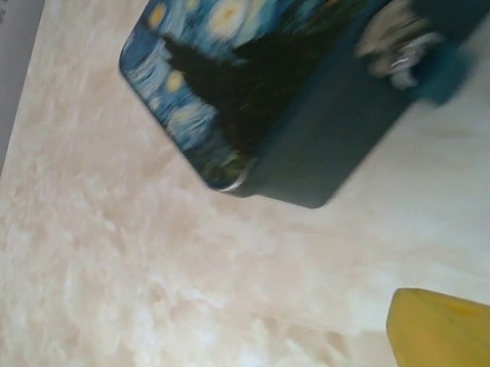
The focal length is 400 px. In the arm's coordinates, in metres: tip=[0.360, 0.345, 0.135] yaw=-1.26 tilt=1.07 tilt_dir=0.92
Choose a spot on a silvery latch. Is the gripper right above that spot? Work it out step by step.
Silvery latch: at (396, 43)
Going straight down, the gripper lands at: (397, 305)
Offset right in the picture ≈ 0.035 m
Offset up in the picture ≈ 0.092 m
Picture right, in the arm's axes = (cos(yaw), sin(yaw)) = (cos(-1.26), sin(-1.26)) = (0.306, -0.952)
Picture up, in the arm's axes = (-sin(yaw), cos(yaw)) = (0.952, 0.306)
Move = offset right × picture right + offset up × picture up = 0.035 × (0.306, -0.952) + 0.092 × (0.952, 0.306) = (0.098, -0.005) m
Target = tip + move = (0.360, 0.345) + (0.098, -0.005) = (0.458, 0.340) m
Distance to move = √(0.098² + (-0.005)²) = 0.098 m
Lined up (within 0.02 m)? 0.098 ≥ 0.02, so no
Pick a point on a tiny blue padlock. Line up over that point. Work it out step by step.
Tiny blue padlock: at (443, 76)
Going straight down, the gripper lands at: (397, 305)
Offset right in the picture ≈ 0.043 m
Offset up in the picture ≈ 0.083 m
Picture right, in the arm's axes = (cos(yaw), sin(yaw)) = (cos(-1.26), sin(-1.26)) = (0.306, -0.952)
Picture up, in the arm's axes = (-sin(yaw), cos(yaw)) = (0.952, 0.306)
Move = offset right × picture right + offset up × picture up = 0.043 × (0.306, -0.952) + 0.083 × (0.952, 0.306) = (0.092, -0.016) m
Target = tip + move = (0.360, 0.345) + (0.092, -0.016) = (0.452, 0.329) m
Distance to move = √(0.092² + (-0.016)²) = 0.093 m
Lined up before moving (within 0.02 m)? 0.093 ≥ 0.02, so no
